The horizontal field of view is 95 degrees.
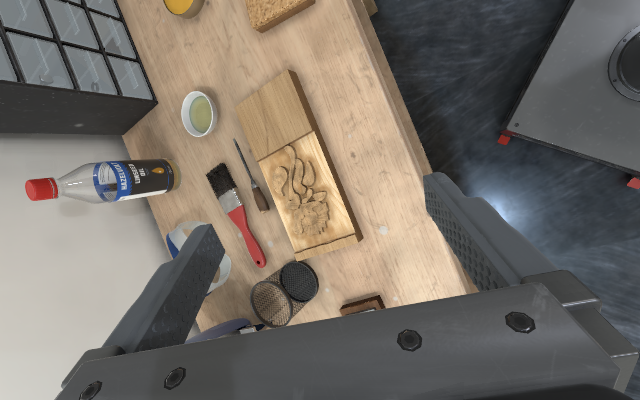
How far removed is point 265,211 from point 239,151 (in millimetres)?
129

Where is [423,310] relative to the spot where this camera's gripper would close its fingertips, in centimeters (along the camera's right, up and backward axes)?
(2.4, -1.5, 9.2)

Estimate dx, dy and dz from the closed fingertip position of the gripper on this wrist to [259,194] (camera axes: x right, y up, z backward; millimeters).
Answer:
(-112, 19, -393)

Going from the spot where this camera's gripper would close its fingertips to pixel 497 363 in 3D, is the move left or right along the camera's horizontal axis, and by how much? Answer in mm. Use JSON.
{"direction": "right", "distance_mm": 32}

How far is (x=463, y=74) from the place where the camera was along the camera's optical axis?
3.718 feet

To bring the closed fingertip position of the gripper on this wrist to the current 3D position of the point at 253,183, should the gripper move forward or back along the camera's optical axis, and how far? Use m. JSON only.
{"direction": "forward", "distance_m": 0.400}

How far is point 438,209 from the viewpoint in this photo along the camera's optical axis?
12.8cm

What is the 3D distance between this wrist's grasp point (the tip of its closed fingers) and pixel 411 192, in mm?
316

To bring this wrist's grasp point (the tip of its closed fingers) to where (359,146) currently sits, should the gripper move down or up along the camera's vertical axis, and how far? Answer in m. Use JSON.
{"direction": "up", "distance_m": 0.093}

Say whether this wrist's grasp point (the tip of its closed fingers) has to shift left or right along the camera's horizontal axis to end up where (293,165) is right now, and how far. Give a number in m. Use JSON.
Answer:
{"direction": "left", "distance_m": 0.043}

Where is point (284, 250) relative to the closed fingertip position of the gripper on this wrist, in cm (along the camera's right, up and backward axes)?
(-6.7, -8.9, -40.9)

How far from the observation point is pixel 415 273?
0.46 metres

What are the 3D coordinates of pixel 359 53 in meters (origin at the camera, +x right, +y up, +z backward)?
(0.059, 0.218, -0.436)

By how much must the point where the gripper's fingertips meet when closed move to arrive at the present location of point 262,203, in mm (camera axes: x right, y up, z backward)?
(-105, 2, -389)

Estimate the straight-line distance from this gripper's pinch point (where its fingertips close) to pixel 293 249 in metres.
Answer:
0.41

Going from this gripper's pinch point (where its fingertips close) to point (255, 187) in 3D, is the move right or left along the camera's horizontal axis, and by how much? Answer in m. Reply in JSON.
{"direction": "left", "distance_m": 0.120}

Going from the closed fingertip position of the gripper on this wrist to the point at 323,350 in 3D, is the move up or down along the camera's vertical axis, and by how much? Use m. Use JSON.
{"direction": "down", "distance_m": 0.023}

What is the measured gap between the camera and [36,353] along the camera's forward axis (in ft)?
1.61
